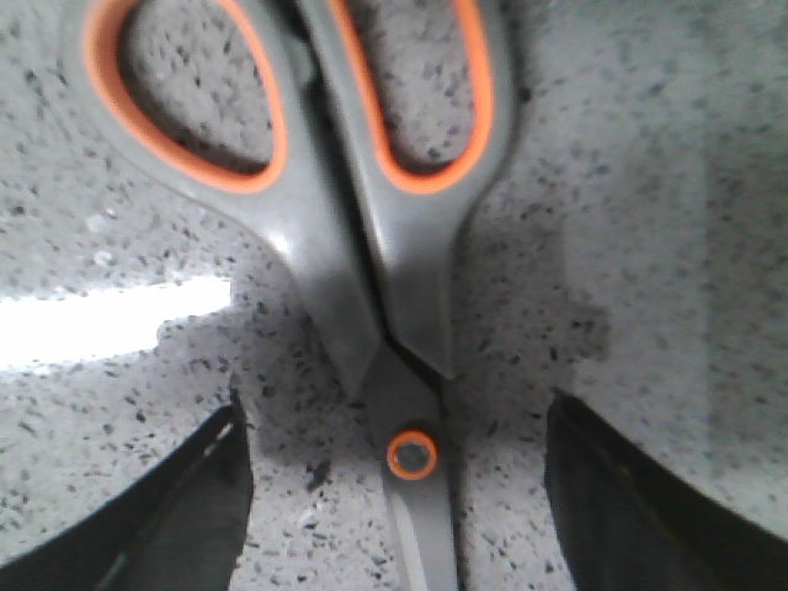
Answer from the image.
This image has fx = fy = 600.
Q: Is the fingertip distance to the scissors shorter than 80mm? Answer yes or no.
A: yes
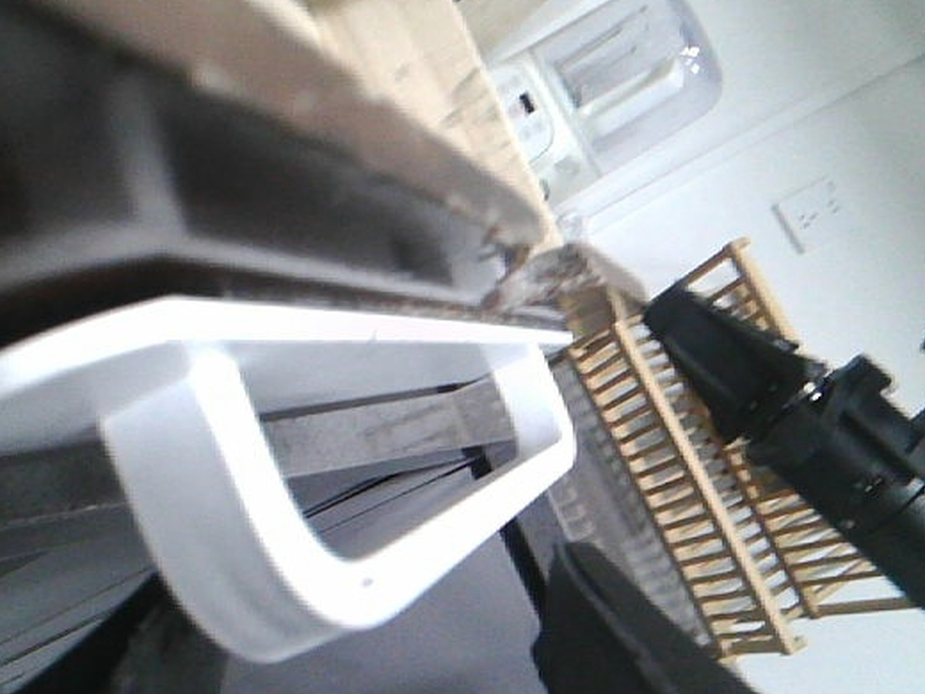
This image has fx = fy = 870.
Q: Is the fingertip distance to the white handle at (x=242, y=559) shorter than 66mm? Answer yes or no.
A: yes
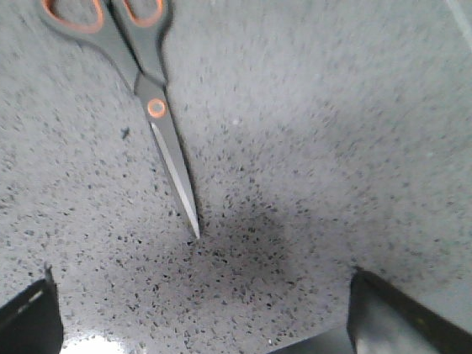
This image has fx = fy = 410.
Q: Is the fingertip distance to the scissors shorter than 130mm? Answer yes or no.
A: no
